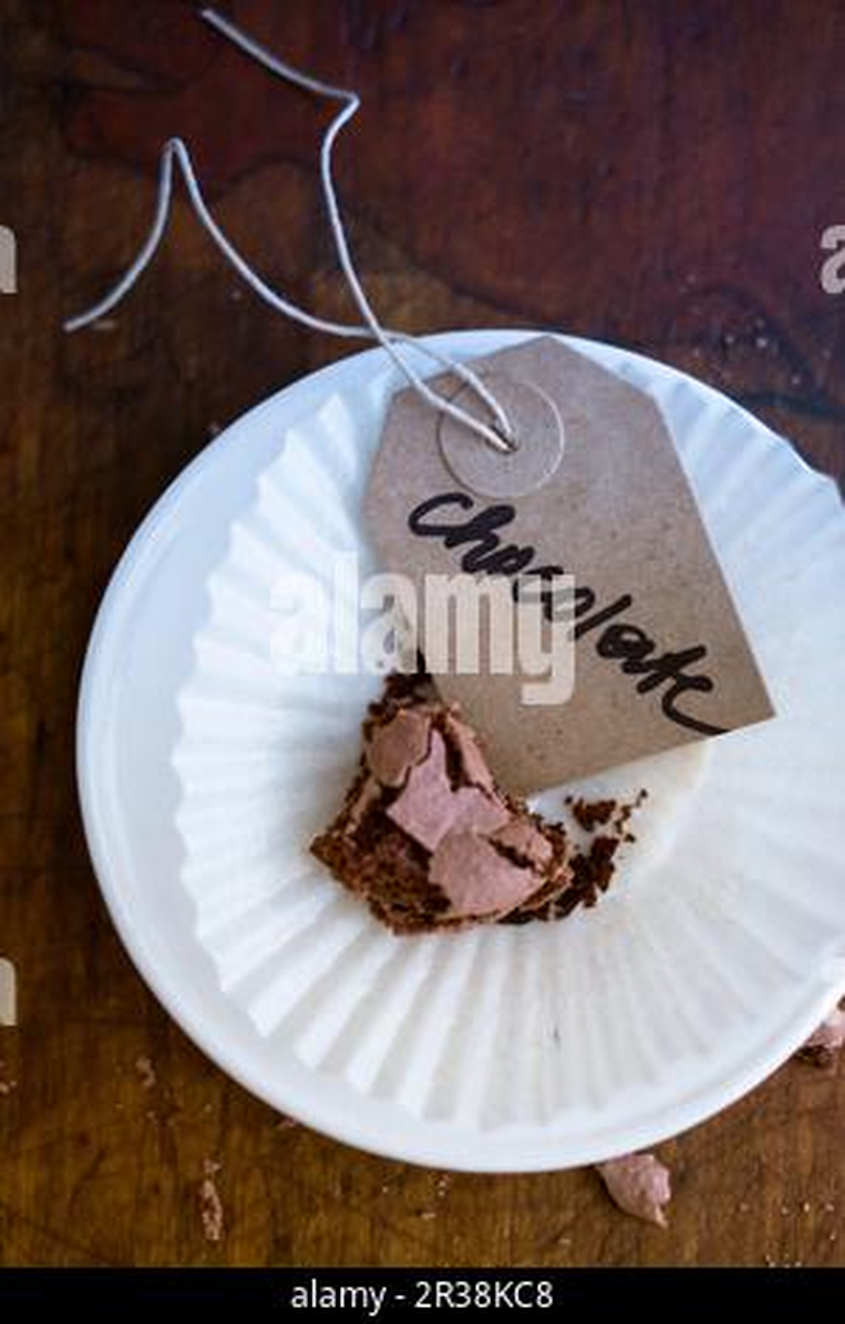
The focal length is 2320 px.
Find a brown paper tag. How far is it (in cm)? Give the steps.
Location: (587, 533)
Endpoints: (474, 364), (671, 747)
Apparent size = sqrt((671 - 474)^2 + (747 - 364)^2) = 431 px
Real size: about 7.0 cm
Depth = focal length * real size / apparent size = 2320 * 7.0 / 431 = 37.7 cm
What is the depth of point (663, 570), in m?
0.376
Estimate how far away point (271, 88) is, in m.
0.404
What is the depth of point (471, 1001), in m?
0.385
